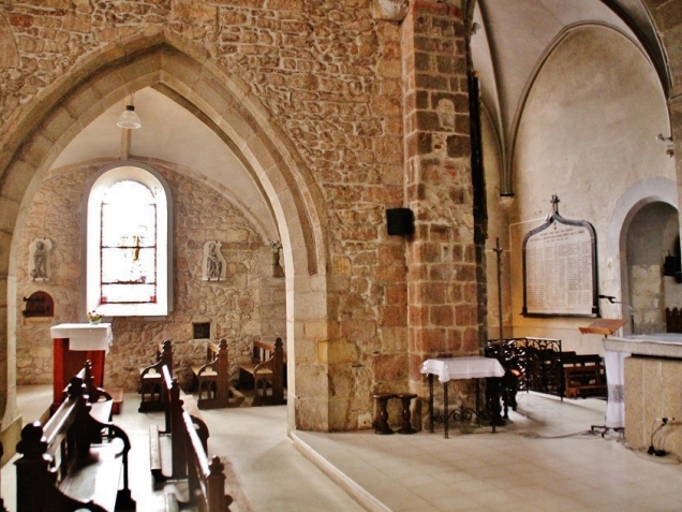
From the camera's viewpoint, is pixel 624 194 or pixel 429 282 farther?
pixel 624 194

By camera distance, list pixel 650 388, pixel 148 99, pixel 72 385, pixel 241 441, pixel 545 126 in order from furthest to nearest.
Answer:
pixel 545 126 > pixel 148 99 > pixel 241 441 > pixel 650 388 > pixel 72 385

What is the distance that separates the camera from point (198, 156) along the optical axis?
32.5ft

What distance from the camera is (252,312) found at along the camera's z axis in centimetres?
1035

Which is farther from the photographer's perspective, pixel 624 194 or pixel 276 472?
pixel 624 194

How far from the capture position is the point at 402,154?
630 cm

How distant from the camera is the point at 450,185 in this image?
6134mm

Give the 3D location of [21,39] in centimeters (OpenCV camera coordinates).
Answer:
(-269, -183, 539)

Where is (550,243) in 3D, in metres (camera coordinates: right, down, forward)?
(3.59, -0.22, 10.74)

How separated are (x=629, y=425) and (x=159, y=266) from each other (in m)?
7.53

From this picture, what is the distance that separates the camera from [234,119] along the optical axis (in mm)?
6024

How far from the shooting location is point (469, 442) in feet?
17.2

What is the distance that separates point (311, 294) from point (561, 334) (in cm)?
588

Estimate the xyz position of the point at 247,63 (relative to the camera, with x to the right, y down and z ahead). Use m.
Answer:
(-0.88, -1.80, 5.94)

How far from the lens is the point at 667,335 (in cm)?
534

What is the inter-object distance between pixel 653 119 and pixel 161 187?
24.1 ft

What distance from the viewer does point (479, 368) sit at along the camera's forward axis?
554 cm

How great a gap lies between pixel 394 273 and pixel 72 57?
3.46 m

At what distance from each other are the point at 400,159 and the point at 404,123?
36 centimetres

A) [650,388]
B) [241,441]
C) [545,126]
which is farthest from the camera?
[545,126]

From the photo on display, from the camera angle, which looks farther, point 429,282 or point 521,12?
point 521,12

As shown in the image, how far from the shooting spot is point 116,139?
9444 mm

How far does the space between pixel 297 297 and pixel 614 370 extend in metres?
2.90
